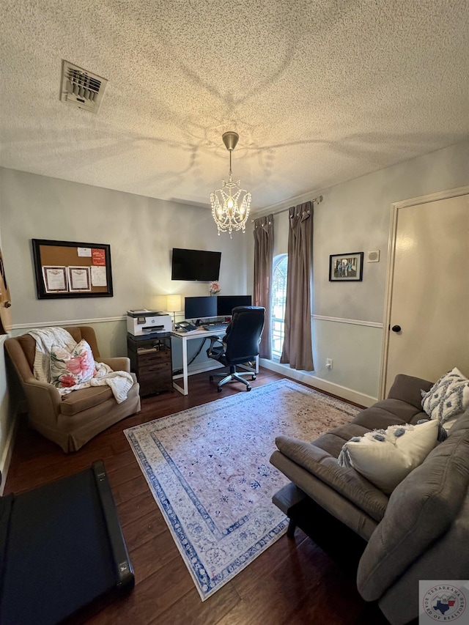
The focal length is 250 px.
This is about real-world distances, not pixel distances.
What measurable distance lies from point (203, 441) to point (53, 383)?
5.10 ft

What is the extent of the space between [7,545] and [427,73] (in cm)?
340

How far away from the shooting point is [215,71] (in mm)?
1371

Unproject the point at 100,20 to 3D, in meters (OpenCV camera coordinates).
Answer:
(-0.61, -1.33, 1.12)

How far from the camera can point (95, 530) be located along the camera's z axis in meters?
1.37

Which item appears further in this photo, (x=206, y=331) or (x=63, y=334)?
(x=206, y=331)

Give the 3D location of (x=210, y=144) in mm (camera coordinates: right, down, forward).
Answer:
(-204, -1436, 2102)

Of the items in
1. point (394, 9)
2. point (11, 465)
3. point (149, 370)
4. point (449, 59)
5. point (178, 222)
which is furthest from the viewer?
point (178, 222)

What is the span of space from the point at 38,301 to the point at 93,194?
4.68 ft

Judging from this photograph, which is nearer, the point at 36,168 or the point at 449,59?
the point at 449,59

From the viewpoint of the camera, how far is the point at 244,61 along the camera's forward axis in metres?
1.31

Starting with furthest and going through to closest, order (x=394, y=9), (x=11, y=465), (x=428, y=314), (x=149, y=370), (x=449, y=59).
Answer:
1. (x=149, y=370)
2. (x=428, y=314)
3. (x=11, y=465)
4. (x=449, y=59)
5. (x=394, y=9)

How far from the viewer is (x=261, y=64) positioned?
1334 millimetres

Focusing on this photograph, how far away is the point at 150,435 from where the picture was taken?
7.64 feet

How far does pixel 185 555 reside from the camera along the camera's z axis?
1316mm

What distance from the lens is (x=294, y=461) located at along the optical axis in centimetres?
121

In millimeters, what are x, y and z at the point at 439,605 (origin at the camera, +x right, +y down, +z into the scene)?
(615, 880, 738)

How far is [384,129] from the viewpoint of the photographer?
1906mm

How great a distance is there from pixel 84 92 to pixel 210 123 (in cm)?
81

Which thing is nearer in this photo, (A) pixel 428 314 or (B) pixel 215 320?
(A) pixel 428 314

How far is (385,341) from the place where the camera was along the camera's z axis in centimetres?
267

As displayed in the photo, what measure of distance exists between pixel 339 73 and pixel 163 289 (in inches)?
117

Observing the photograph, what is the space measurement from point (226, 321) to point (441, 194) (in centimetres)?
292
